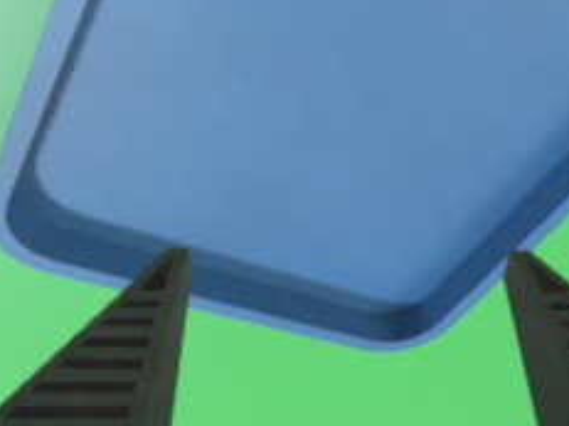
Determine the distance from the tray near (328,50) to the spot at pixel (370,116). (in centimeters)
2.8 cm
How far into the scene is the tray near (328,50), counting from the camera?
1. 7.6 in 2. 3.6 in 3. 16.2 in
1
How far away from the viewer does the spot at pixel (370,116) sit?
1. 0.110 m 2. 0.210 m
2
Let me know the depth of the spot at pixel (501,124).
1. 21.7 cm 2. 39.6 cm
1
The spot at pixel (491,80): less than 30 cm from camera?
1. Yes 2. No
1
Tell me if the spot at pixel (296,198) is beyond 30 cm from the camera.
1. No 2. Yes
1
